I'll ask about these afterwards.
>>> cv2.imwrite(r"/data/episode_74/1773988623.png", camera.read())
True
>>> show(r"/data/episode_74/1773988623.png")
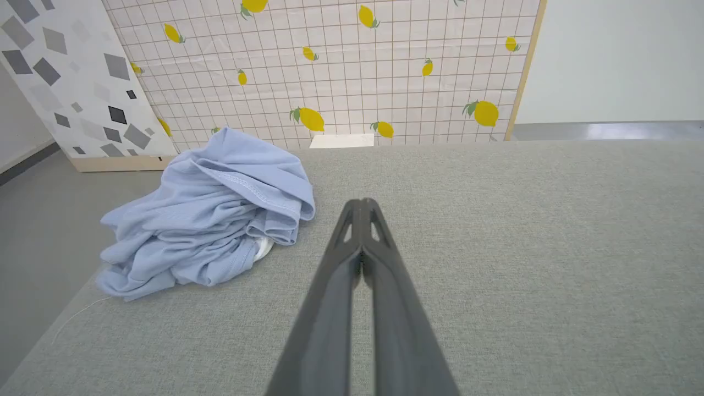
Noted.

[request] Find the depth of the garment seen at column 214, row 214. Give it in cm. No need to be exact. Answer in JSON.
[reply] {"result_cm": 23}
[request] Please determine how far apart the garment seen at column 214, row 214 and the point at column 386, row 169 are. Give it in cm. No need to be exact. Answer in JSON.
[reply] {"result_cm": 23}
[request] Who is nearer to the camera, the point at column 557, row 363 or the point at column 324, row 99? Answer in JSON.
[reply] {"result": "point at column 557, row 363"}
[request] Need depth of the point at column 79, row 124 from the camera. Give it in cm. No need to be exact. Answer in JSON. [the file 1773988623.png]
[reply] {"result_cm": 104}
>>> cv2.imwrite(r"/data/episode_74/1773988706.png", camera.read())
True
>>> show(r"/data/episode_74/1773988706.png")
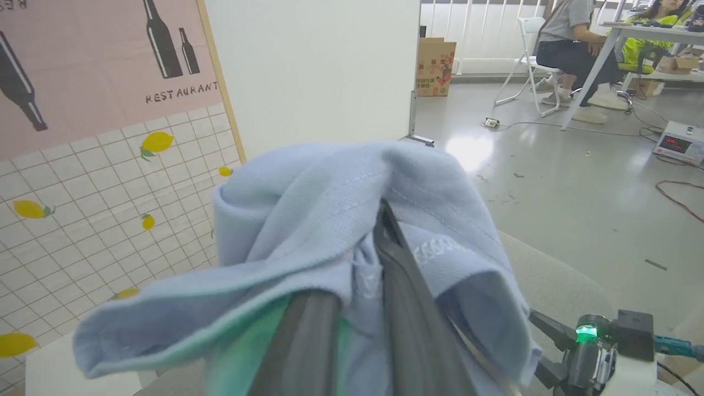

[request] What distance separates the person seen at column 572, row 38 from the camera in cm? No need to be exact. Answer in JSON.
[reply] {"result_cm": 193}
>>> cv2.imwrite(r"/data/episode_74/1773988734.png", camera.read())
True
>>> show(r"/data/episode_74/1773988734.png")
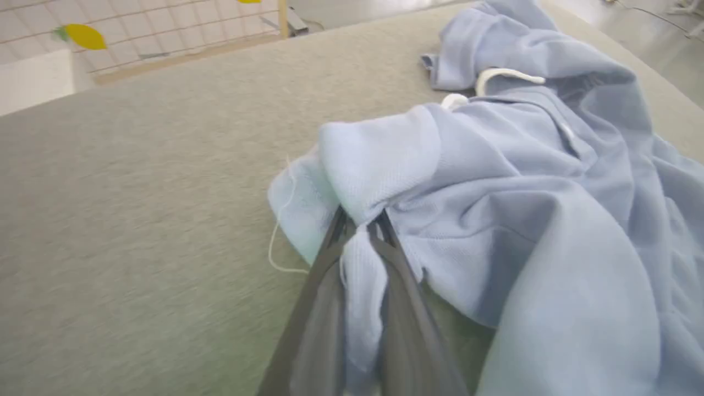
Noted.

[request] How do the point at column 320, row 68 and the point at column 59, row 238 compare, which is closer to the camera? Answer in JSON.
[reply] {"result": "point at column 59, row 238"}
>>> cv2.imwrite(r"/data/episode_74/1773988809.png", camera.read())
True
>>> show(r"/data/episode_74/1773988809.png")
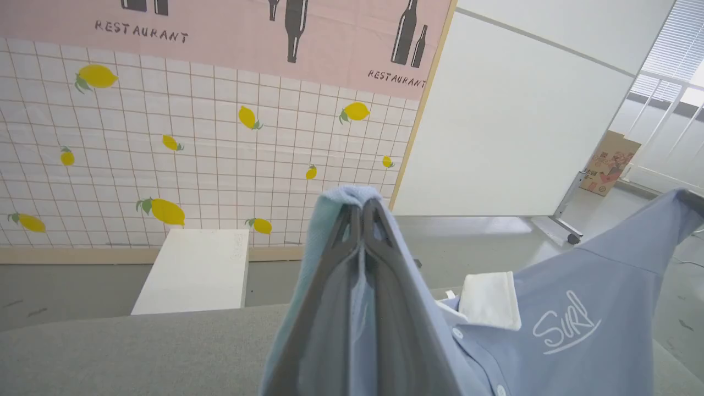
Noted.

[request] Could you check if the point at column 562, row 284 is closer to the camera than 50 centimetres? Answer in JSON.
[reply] {"result": true}
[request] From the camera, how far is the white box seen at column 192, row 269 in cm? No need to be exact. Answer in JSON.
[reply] {"result_cm": 68}
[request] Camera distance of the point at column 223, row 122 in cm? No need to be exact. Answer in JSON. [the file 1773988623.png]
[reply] {"result_cm": 99}
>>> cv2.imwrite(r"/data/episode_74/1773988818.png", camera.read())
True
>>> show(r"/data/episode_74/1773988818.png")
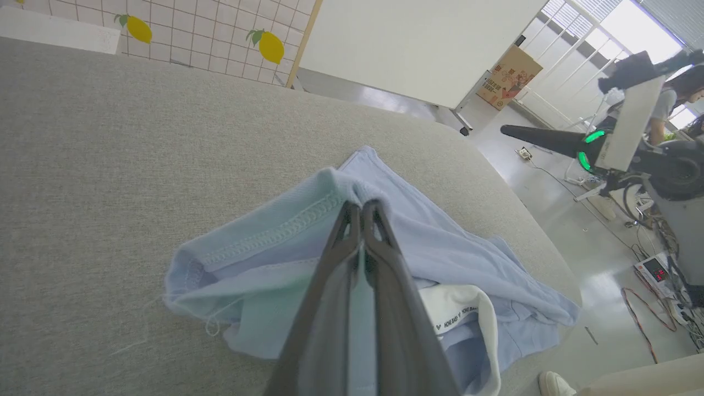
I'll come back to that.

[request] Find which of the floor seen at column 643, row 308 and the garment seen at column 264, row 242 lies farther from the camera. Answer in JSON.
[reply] {"result": "floor"}
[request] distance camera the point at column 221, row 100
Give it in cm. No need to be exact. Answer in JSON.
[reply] {"result_cm": 33}
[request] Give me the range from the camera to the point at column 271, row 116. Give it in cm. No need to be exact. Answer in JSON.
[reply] {"result_cm": 35}
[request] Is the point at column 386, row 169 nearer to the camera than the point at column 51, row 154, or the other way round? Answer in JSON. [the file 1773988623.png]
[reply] {"result": "point at column 386, row 169"}
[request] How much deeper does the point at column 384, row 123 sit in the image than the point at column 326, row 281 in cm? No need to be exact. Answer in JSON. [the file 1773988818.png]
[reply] {"result_cm": 44}
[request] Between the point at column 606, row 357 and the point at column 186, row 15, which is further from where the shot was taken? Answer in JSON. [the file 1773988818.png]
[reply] {"result": "point at column 606, row 357"}
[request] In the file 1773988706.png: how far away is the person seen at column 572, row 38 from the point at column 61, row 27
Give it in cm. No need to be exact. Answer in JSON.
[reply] {"result_cm": 276}
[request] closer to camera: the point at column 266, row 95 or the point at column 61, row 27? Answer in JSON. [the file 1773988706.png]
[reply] {"result": "point at column 61, row 27"}
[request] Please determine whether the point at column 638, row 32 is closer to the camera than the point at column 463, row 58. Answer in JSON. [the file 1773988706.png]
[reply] {"result": true}
